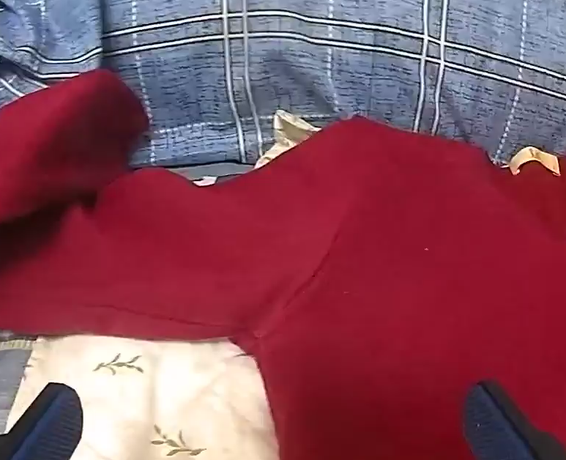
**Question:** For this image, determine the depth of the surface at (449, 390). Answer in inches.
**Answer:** Looks like 6.8 inches.

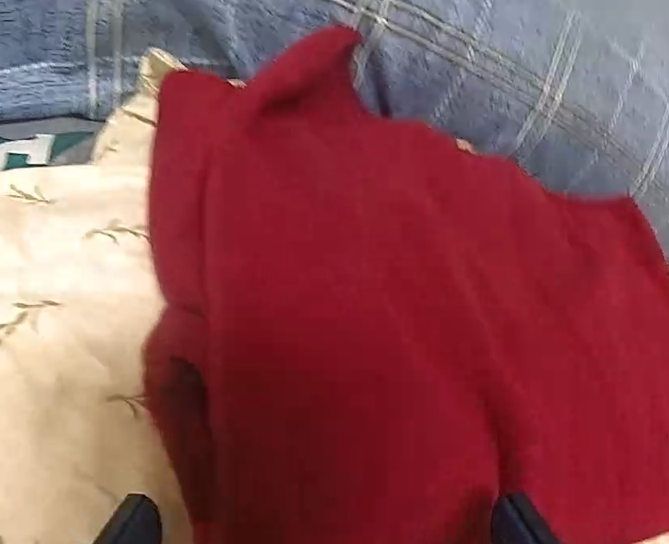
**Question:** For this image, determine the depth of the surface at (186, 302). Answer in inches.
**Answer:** Looks like 5.9 inches.

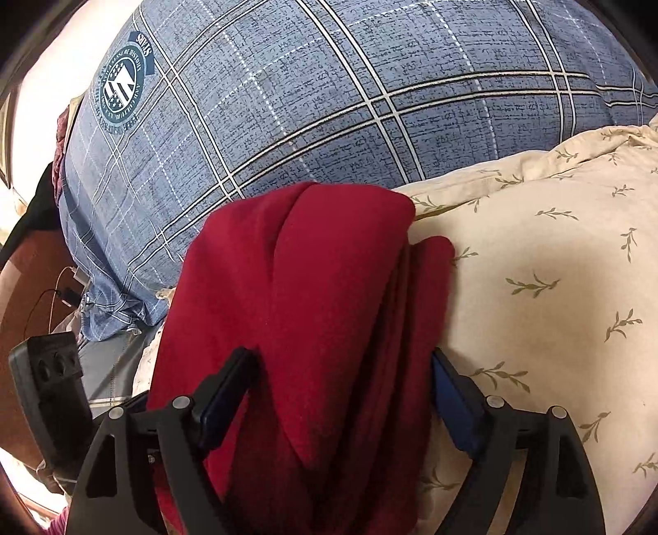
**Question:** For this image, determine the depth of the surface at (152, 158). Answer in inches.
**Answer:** Looks like 8.6 inches.

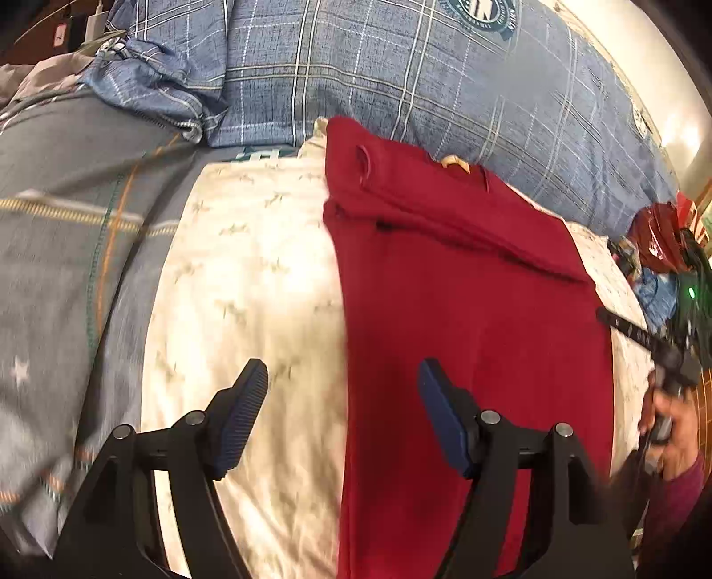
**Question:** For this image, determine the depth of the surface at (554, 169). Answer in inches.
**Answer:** Looks like 14.3 inches.

